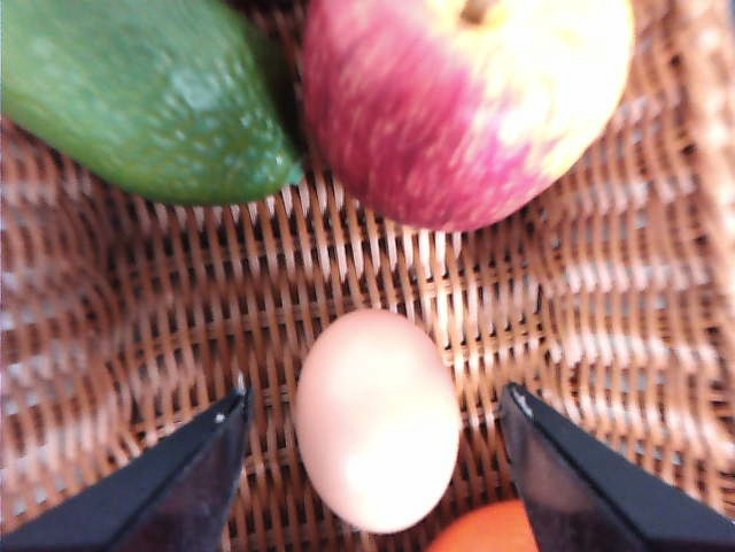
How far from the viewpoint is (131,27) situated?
0.10 meters

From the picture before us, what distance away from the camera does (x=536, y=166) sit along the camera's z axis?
10.5 cm

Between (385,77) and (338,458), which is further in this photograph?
(338,458)

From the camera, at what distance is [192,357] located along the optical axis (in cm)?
15.6

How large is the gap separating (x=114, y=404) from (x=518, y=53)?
0.449 feet

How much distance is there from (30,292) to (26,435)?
0.03 meters

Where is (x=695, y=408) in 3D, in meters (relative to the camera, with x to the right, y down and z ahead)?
(0.079, 0.034, 0.133)

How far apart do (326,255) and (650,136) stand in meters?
0.09

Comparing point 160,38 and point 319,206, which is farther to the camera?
point 319,206

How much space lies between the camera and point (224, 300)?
0.523 feet

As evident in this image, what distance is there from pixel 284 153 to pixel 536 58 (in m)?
0.06

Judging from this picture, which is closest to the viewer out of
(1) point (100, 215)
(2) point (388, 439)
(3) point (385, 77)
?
(3) point (385, 77)

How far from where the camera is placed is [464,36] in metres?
0.09

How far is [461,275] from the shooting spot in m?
0.17

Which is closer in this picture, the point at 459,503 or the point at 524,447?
the point at 524,447

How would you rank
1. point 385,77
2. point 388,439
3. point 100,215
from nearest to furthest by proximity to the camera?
point 385,77 < point 388,439 < point 100,215

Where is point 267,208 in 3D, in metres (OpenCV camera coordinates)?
(-0.035, -0.020, 0.159)

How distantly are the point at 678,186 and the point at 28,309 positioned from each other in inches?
6.31

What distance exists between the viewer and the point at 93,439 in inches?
5.51

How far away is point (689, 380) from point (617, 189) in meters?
0.05

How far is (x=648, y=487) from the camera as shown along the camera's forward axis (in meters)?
0.08

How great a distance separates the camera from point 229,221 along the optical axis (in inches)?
6.19

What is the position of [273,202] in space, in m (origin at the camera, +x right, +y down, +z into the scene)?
(-0.033, -0.022, 0.160)
